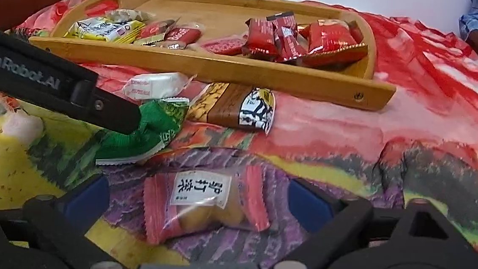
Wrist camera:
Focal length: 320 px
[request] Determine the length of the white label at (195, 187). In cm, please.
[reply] About 3.1 cm.
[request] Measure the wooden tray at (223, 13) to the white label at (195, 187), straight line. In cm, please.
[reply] About 32.5 cm.
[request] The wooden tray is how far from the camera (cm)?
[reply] About 44.0 cm.
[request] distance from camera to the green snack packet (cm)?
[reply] About 21.3 cm.
